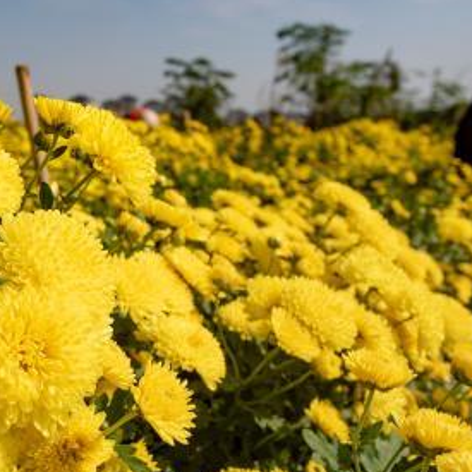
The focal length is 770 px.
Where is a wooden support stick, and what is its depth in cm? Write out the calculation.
Location: (31, 117)
Opposite edges: (19, 64), (43, 182)
Size in the image = √((43 − 19)² + (182 − 64)²) = 120 px
True size ≈ 16.7 cm
Distance from the camera = focal length × true size ÷ size in the image = 770 × 16.7 ÷ 120 = 107.2 cm
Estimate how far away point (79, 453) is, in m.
0.721
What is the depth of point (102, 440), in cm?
73.1
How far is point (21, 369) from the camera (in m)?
0.630
